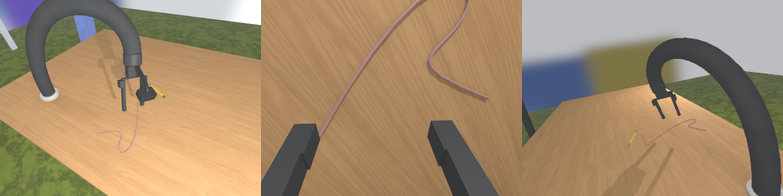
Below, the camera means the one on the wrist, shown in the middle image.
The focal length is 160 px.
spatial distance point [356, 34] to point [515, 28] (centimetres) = 19.0
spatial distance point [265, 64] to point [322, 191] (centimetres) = 15.4
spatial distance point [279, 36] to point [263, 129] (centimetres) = 9.1
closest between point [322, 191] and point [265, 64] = point [265, 64]
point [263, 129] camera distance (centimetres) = 15.0
